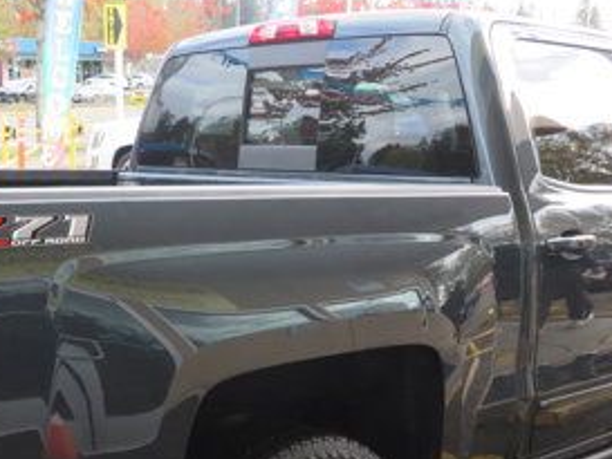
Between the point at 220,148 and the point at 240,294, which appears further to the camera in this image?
the point at 220,148

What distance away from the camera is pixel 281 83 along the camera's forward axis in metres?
3.67

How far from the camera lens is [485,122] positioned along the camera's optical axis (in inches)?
124

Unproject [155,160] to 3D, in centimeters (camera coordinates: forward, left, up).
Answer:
(419, 62, 28)

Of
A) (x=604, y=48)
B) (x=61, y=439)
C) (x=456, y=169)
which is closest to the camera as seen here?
(x=61, y=439)

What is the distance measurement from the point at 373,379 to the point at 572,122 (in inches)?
48.7

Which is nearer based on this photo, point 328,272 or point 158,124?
point 328,272

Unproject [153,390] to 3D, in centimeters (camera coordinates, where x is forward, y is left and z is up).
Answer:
(209, 32, -34)

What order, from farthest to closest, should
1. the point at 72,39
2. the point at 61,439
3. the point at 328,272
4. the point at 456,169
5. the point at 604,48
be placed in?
the point at 72,39 > the point at 604,48 > the point at 456,169 > the point at 328,272 > the point at 61,439

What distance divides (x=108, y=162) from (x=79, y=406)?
13.3m

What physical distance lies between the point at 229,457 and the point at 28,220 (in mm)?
895

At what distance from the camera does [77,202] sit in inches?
78.7

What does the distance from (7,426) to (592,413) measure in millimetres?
2264

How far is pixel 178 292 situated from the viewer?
215 centimetres

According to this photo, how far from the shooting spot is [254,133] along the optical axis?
149 inches

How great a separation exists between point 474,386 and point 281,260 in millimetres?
852

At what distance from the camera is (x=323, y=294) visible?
2.47 meters

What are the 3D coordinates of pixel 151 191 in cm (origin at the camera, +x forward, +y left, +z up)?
(217, 33, 8)

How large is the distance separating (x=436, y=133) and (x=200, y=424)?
1.30m

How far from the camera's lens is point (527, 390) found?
3145mm

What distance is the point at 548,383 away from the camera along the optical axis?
3222 millimetres

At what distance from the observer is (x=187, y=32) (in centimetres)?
4743

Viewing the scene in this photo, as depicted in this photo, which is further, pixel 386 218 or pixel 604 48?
pixel 604 48
